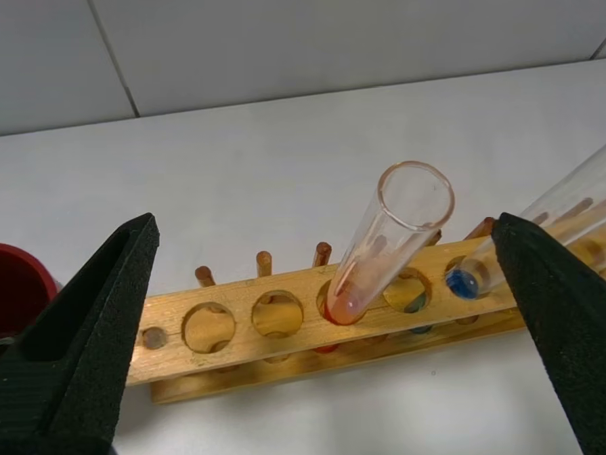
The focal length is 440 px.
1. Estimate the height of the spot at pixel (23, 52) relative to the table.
It's 7 centimetres up.
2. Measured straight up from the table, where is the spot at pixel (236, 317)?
It's 9 centimetres up.
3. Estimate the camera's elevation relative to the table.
The camera is at 27 centimetres.
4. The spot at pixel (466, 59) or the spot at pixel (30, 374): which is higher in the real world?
The spot at pixel (30, 374) is higher.
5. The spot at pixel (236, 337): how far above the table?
It's 9 centimetres up.
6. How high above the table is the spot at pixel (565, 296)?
Its height is 19 centimetres.
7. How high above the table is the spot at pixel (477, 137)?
Its height is 0 centimetres.
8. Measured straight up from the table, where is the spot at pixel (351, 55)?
Its height is 4 centimetres.
